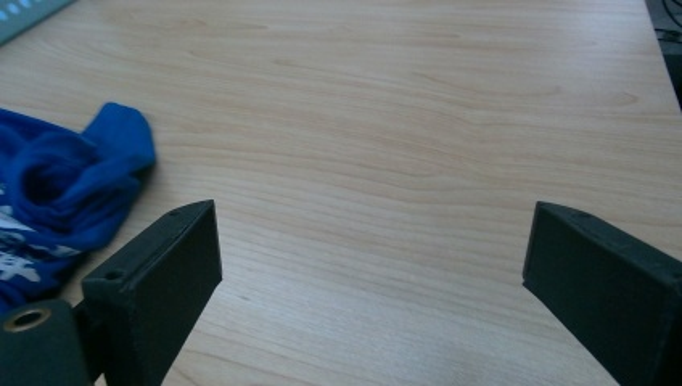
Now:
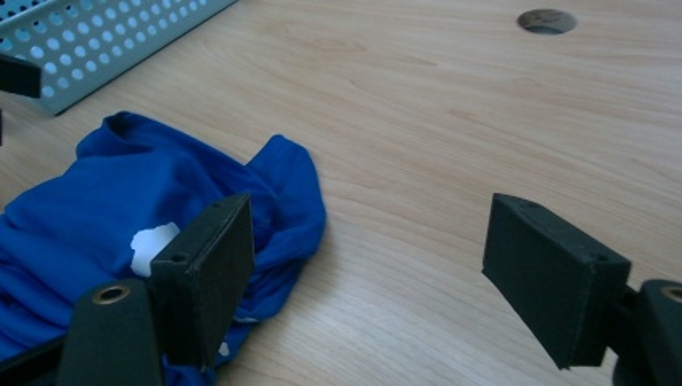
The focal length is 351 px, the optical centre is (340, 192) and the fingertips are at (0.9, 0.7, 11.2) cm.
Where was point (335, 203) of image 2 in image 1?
[167, 150]
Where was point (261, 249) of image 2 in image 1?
[69, 186]
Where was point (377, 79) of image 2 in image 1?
[213, 46]
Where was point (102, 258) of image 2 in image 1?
out of view
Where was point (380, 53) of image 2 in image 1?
[218, 25]
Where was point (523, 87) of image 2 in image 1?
[338, 34]
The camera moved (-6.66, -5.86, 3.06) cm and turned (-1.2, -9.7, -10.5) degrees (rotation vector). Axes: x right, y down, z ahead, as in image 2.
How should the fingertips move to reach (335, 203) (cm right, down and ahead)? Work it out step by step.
Match in image 1: (167, 150)
Lens distortion: small
Corrected for the turn = (167, 150) rotated by (1.2, 9.7, 10.5) degrees = (245, 122)
Disparity in x = 245 - 335 = -90 px
Pixels from centre = 245 - 340 = -95 px
Depth = (focal length · move right - pixels from centre · move ahead) / disparity = (351 · (-6.66) - (-95) · 3.06) / (-90) = (-2337.66 - (-290.7)) / (-90) = -2046.96 / (-90) = 22.7 cm
Right of the camera = (x - centre x) · depth / focal length = (335 - 340) · 22.7 / 351 = -0.3 cm
Down from the camera = (y - centre y) · depth / focal length = (203 - 192) · 22.7 / 351 = 0.7 cm
Offset = (right, down, depth) - fingertips = (-0.3, 0.7, 22.7) - (0.9, 0.7, 11.2) = (-1.2, 0.0, 11.5) cm
Between the fingers? no
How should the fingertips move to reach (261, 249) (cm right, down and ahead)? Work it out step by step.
Match in image 1: (69, 186)
Lens distortion: small
Corrected for the turn = (69, 186) rotated by (1.2, 9.7, 10.5) degrees = (158, 140)
Disparity in y = 140 - 249 = -109 px
Pixels from centre = 140 - 192 = -52 px
Depth = (focal length · move down - pixels from centre · move ahead) / disparity = (351 · (-5.86) - (-52) · 3.06) / (-109) = (-2056.86 - (-159.12)) / (-109) = -1897.74 / (-109) = 17.4 cm
Right of the camera = (x - centre x) · depth / focal length = (261 - 340) · 17.4 / 351 = -3.9 cm
Down from the camera = (y - centre y) · depth / focal length = (249 - 192) · 17.4 / 351 = 2.8 cm
Offset = (right, down, depth) - fingertips = (-3.9, 2.8, 17.4) - (0.9, 0.7, 11.2) = (-4.8, 2.1, 6.2) cm
Between the fingers? no
